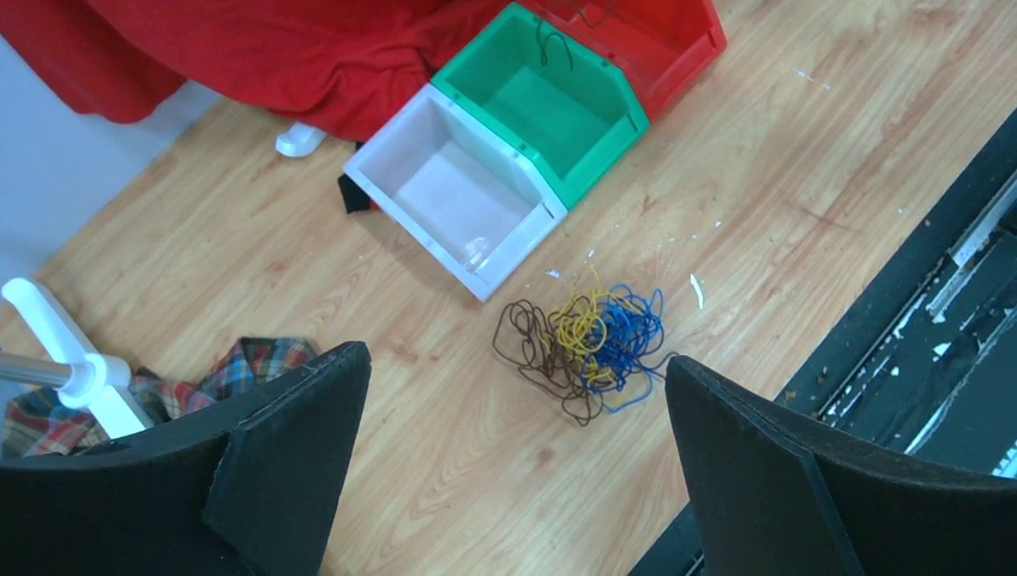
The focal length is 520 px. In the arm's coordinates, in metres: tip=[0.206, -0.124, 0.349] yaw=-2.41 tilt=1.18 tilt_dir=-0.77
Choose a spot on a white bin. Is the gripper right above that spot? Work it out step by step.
White bin: at (439, 173)
Spot straight below the gripper: (580, 423)
Offset right in the picture ≈ -0.147 m
Offset up in the picture ≈ 0.263 m
Picture right, in the arm's axes = (cos(yaw), sin(yaw)) = (cos(-2.41), sin(-2.41)) = (-0.744, -0.668)
Picture up, in the arm's axes = (-sin(yaw), cos(yaw)) = (0.668, -0.744)
Move = offset right * picture right + offset up * picture up = -0.147 * (-0.744, -0.668) + 0.263 * (0.668, -0.744) = (0.285, -0.097) m
Goal = tip + move = (0.206, -0.124) + (0.285, -0.097) = (0.491, -0.221) m
Distance to move = sqrt(0.285^2 + (-0.097)^2) = 0.301 m
Lined up (within 0.02 m)? 0.301 >= 0.02, so no
